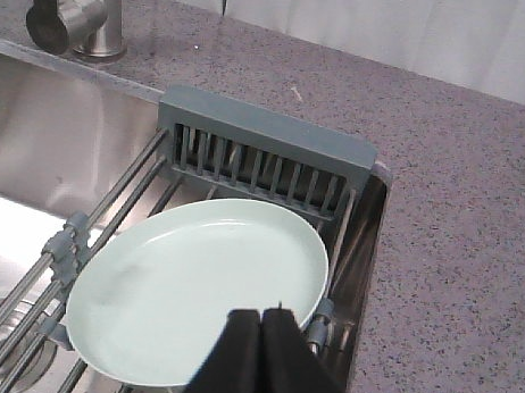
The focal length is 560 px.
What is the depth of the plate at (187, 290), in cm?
38.4
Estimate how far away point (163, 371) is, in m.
0.354
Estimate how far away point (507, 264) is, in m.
0.411
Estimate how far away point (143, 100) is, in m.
0.513
